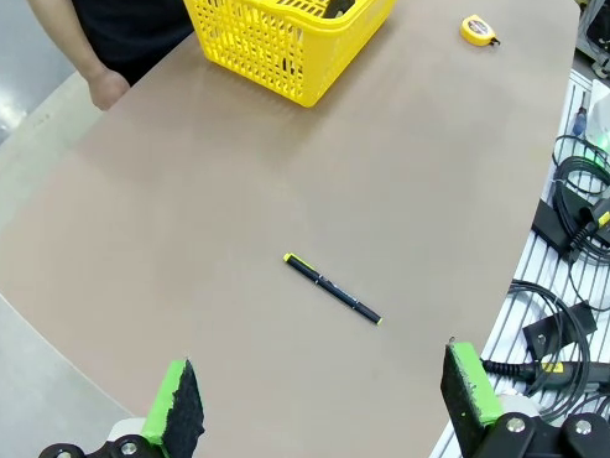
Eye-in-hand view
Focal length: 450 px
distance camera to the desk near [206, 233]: 20.7 in
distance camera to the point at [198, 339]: 18.7 in
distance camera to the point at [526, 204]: 23.1 in
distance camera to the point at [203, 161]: 22.3 in
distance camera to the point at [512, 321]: 26.3 in
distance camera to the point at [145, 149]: 22.4 in
